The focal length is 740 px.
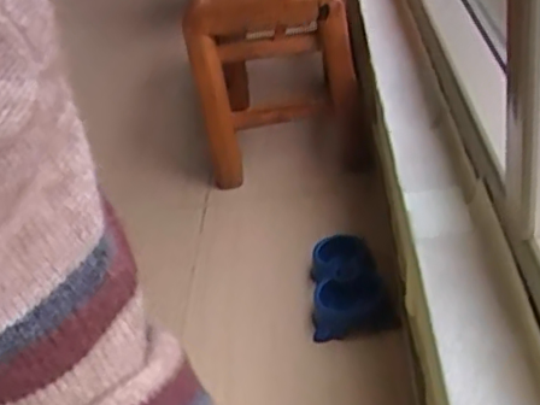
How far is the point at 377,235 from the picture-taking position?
1165 mm

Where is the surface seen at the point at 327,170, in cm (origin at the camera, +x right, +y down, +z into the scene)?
(10.4, -5.8, 132.5)

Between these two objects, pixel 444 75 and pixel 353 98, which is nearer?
pixel 444 75

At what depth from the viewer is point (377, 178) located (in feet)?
3.97

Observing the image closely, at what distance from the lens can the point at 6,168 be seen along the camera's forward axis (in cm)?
21.4

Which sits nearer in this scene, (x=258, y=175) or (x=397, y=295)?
(x=397, y=295)

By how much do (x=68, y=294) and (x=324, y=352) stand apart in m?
0.83

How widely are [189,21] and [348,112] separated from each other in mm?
308

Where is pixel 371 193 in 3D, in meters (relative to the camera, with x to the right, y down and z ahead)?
(0.168, -0.015, 1.207)

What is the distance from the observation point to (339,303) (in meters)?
1.05

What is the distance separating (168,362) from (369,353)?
2.430 ft

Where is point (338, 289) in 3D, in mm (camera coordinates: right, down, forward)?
(99, 127, 1062)

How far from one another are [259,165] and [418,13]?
42.0 centimetres

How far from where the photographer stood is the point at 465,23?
116.7 cm

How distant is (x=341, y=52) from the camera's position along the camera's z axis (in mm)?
1259

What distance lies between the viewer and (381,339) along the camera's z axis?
3.264ft

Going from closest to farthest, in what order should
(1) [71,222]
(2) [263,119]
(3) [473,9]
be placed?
(1) [71,222] < (3) [473,9] < (2) [263,119]

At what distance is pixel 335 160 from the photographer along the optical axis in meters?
1.31

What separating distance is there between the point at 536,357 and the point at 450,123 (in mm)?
430

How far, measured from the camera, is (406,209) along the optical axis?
87.6cm

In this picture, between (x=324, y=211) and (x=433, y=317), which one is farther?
(x=324, y=211)

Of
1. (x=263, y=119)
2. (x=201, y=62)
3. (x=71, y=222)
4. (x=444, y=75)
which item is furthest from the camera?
(x=263, y=119)

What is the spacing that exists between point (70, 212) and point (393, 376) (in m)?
0.77
